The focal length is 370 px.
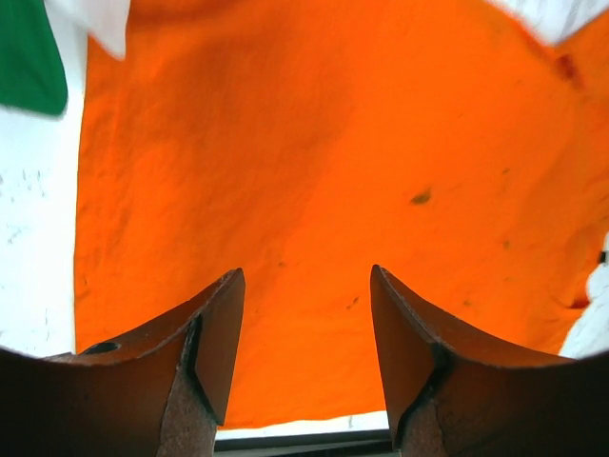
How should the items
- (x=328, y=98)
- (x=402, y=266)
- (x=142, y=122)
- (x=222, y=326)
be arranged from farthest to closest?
(x=402, y=266)
(x=328, y=98)
(x=142, y=122)
(x=222, y=326)

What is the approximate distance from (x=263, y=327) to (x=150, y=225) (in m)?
0.133

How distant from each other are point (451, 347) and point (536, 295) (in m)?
0.484

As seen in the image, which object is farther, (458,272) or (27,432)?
(458,272)

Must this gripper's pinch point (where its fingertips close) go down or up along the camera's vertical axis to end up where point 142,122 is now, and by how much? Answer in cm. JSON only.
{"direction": "up", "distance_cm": 9.1}

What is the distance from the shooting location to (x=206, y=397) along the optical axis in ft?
0.305

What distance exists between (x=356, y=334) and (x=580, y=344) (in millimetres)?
425

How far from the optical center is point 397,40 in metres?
0.295

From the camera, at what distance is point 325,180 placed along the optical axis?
312 mm

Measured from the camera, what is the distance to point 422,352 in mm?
79

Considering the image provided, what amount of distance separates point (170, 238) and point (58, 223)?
2.85 inches

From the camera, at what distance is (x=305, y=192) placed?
0.309m

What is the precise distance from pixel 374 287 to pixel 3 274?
25.1 centimetres

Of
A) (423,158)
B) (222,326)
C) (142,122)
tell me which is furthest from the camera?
(423,158)

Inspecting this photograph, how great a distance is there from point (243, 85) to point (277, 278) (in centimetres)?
15.8

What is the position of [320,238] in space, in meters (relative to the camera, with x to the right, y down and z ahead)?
(0.009, 0.007, 0.328)

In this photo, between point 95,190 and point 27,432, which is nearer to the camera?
point 27,432

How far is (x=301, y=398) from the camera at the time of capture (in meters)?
0.381

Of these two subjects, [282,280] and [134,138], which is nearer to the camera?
[134,138]

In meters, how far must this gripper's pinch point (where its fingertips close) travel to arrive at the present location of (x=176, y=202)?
0.161

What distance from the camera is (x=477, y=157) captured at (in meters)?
0.367

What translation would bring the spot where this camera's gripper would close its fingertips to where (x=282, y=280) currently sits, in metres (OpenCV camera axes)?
(-0.023, 0.025, 0.177)

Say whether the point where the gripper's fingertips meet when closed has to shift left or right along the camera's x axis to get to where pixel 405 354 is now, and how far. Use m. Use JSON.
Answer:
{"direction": "right", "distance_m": 0.026}

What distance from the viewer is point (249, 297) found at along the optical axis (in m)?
0.319

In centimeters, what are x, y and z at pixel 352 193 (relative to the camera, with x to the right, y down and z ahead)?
(3.7, -3.2, 32.6)

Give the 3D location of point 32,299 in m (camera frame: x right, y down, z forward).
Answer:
(-0.193, 0.048, 0.257)

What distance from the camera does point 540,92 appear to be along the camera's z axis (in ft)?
1.219
